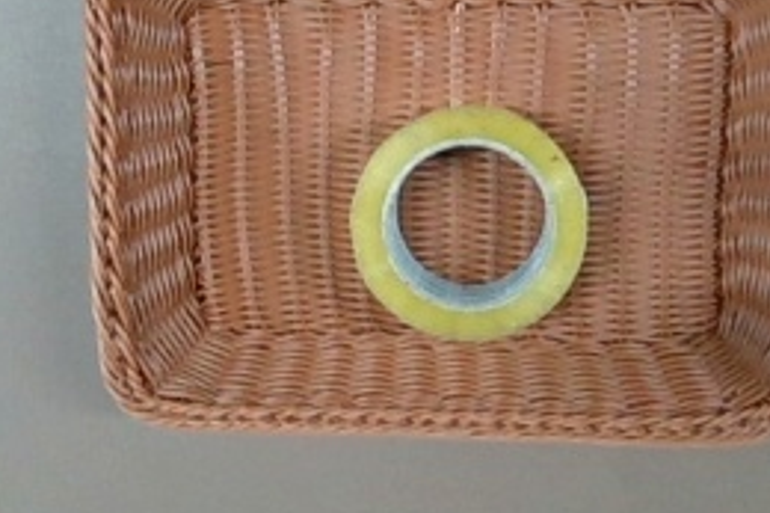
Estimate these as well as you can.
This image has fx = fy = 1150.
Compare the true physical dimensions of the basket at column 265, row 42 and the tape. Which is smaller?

The tape

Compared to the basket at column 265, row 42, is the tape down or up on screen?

Down

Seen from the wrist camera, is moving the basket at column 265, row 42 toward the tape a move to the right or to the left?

Right

